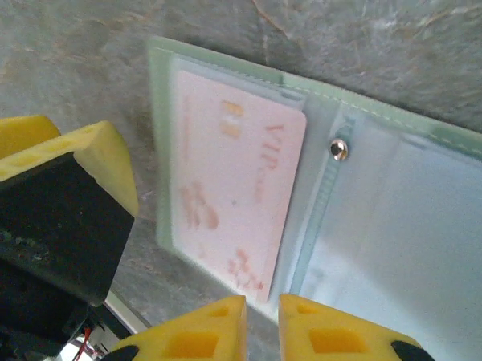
Query: If the pink card near (234, 184) were in the middle of the frame, which direction, right or left, would the camera turn to put the snap stud there instead?
Result: right
Query: Bucketing x into two bins where bin 0 is the left half, which does the part of the card holder near (165, 144) fall in, column 0 or column 1?
Result: column 0
Query: Moving rightward in the image from the pink card near (234, 184), is the gripper heading away from or toward the snap stud?
Result: toward
